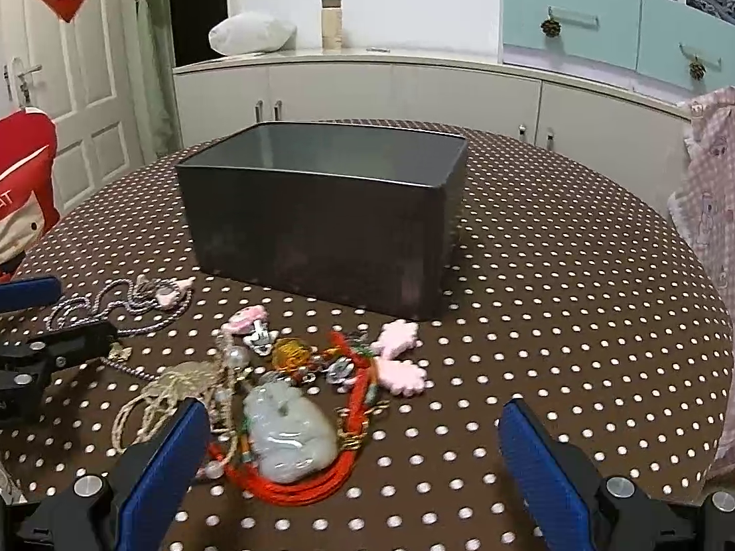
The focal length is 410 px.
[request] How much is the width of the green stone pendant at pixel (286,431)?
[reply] 2.8 cm
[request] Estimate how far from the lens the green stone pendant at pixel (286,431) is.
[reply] 13.7 cm
